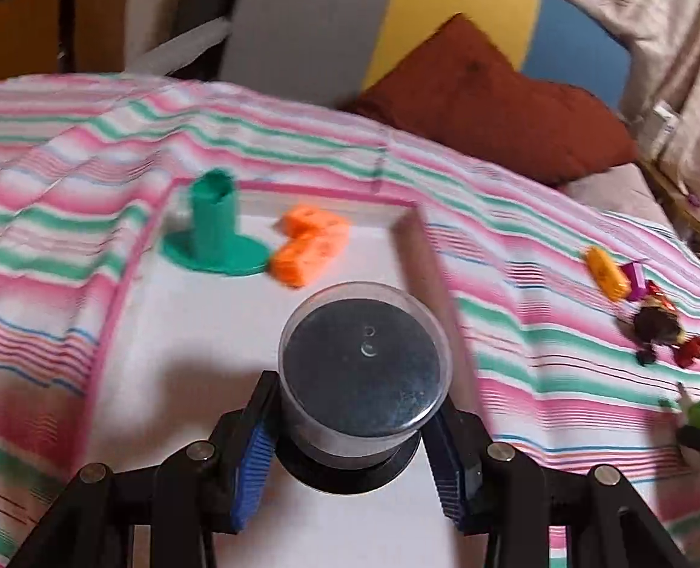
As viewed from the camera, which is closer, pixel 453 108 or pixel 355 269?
pixel 355 269

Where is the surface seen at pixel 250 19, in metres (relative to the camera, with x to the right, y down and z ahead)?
(-0.248, -0.660, 0.733)

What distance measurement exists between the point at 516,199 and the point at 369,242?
0.754ft

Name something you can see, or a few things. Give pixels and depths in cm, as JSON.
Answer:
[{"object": "striped bedspread", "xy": [568, 372], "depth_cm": 24.5}, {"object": "rust-red pillow", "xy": [485, 99], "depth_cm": 49.0}, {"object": "white tray", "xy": [212, 360], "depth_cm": 18.7}, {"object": "green stand", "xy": [214, 235], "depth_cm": 20.6}]

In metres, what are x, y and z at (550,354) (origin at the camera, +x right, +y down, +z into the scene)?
(0.156, 0.055, 0.258)

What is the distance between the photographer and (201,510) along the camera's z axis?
60mm

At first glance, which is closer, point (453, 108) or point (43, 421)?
point (43, 421)

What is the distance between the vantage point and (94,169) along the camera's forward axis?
10.32 inches

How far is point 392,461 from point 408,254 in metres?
0.178

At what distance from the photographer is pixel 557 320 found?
27.9 centimetres

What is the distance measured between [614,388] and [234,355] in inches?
11.55

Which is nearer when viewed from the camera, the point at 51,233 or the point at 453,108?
the point at 51,233

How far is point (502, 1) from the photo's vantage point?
687mm

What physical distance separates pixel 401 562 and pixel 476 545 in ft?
0.124

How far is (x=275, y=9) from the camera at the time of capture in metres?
0.721

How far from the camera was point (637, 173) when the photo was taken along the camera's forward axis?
673 mm

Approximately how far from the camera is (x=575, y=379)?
0.242 m

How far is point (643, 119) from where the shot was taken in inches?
36.58
